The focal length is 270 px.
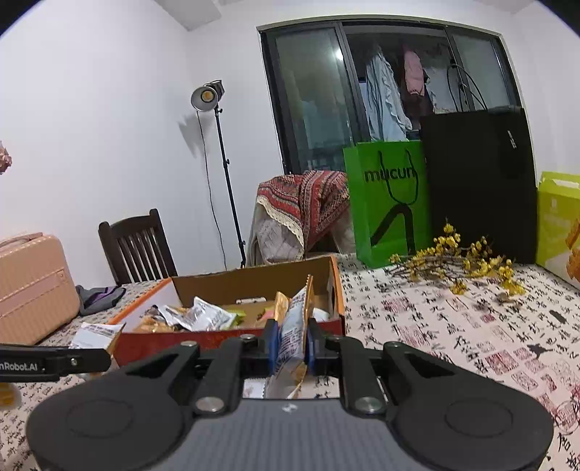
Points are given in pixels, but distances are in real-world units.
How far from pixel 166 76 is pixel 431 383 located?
6.582 feet

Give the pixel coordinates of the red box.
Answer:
(175, 342)

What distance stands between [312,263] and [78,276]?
0.824 metres

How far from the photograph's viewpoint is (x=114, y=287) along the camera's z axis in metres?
0.732

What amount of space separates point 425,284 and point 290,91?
76.88 inches

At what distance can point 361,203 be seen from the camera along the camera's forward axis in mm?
550

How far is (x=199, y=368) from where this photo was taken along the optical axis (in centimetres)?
8.3

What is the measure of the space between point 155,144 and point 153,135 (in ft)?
0.185

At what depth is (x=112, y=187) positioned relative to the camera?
3.089 feet

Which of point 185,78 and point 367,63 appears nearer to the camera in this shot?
point 185,78

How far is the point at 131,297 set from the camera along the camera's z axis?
2.133ft

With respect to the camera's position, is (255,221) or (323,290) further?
(255,221)

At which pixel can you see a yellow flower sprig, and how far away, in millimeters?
[460,261], 428 millimeters

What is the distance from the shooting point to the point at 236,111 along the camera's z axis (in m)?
1.710

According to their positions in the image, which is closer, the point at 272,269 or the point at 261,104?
the point at 272,269

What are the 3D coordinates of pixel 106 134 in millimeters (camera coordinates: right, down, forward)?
(-816, -564, 887)

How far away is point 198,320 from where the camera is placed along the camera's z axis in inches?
13.67

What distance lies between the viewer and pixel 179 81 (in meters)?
1.516

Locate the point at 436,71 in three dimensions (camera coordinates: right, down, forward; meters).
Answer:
(1.584, -2.069, 2.061)
